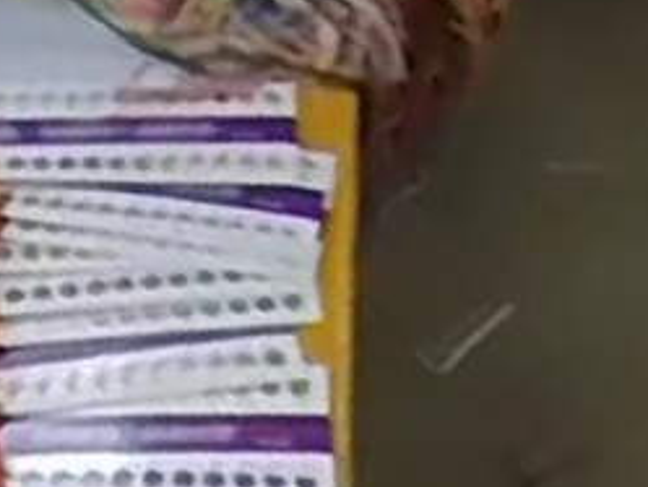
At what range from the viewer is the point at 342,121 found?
103.9 cm

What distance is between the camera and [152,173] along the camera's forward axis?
1000 mm

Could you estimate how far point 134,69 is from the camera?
3.511ft

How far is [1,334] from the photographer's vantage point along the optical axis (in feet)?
3.014

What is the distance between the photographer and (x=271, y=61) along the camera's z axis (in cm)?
107.2

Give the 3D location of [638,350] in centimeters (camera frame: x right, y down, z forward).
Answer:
(31.2, 10.7, 195.8)

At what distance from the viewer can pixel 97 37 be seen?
3.562 feet

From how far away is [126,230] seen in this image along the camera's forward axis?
97.4cm

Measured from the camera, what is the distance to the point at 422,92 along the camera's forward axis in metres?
1.124

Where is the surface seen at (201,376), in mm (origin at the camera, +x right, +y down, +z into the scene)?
(-58, 63, 899)

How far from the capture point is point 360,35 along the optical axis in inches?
42.39
